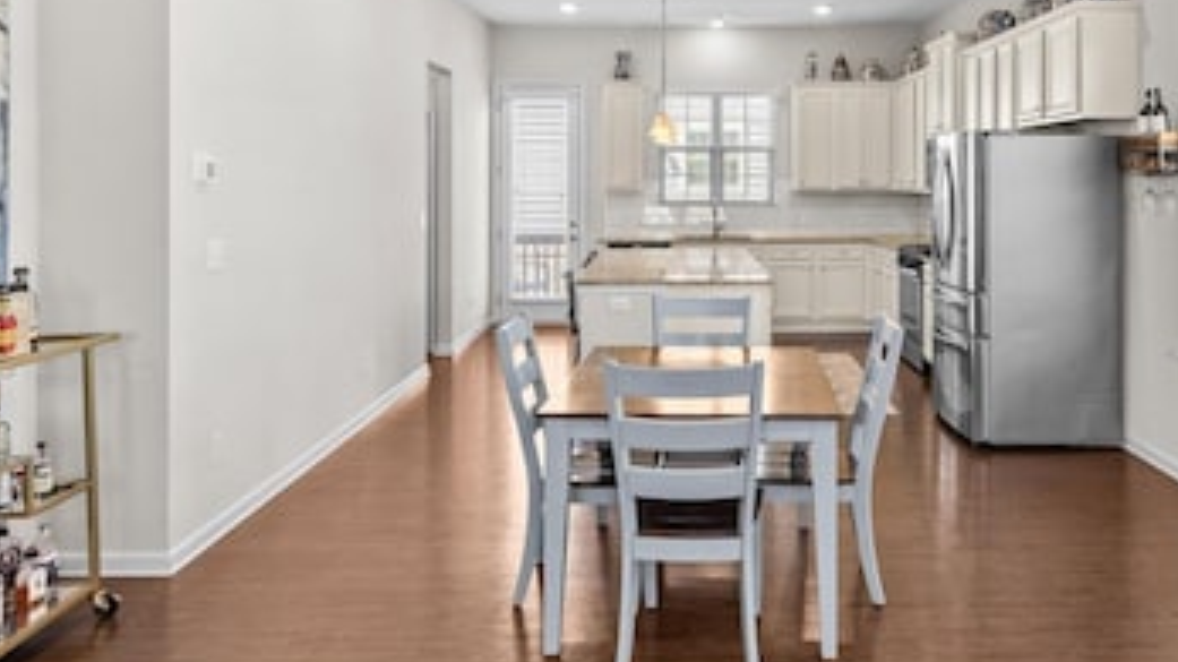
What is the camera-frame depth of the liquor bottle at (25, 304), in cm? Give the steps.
Opposite edges: (21, 266), (26, 352)
True span across the line of sight ≈ 25.9 cm
Span in pixels = √((26 − 21)² + (352 − 266)²) = 86 px
Focal length ≈ 1090 px
Depth = focal length × true span / span in pixels = 1090 × 25.9 / 86 = 328.3 cm
